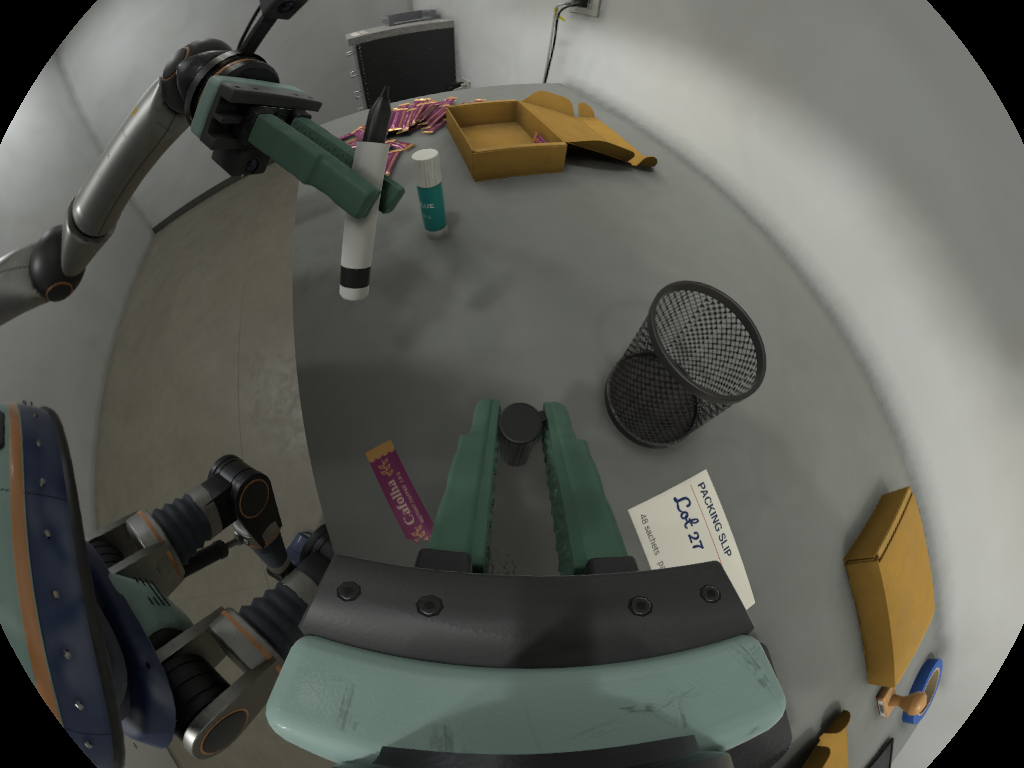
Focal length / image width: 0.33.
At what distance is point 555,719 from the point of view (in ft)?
0.097

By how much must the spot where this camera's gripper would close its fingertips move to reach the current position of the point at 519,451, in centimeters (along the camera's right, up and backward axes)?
(-0.1, -1.3, 2.3)

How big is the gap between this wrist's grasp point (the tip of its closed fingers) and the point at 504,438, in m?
0.033

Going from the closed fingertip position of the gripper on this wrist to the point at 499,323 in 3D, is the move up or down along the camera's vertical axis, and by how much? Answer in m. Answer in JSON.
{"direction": "up", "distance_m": 0.067}

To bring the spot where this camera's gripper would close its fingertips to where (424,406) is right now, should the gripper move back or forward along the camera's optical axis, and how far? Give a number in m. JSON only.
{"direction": "forward", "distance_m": 0.082}

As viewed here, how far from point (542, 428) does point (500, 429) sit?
0.076ft

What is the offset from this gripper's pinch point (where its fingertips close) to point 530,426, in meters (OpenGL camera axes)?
(0.003, -0.001, 0.031)

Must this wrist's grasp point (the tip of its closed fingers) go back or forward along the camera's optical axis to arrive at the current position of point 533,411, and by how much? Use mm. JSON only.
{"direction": "back", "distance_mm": 28}

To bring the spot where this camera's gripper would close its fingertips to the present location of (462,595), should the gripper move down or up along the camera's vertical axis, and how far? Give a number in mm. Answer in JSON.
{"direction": "down", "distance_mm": 21}

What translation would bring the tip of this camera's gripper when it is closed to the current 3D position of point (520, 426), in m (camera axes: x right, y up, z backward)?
(-0.001, -0.001, 0.031)

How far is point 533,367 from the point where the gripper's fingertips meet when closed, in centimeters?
10.5

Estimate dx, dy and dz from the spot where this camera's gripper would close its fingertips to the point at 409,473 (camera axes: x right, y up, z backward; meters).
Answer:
(-0.077, -0.047, -0.060)

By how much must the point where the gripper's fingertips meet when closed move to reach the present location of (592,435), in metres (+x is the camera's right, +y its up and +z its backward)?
(0.055, -0.022, -0.078)

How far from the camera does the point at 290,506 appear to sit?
0.877 m

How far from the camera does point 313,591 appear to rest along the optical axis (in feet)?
1.232

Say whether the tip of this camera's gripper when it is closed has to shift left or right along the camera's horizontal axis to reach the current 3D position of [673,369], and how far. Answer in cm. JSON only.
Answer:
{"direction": "right", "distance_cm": 7.8}

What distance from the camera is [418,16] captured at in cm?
111.7

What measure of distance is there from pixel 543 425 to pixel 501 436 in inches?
0.78

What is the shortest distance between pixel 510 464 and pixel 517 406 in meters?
0.043

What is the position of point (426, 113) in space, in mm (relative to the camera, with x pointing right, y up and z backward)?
(-155, 491, -469)
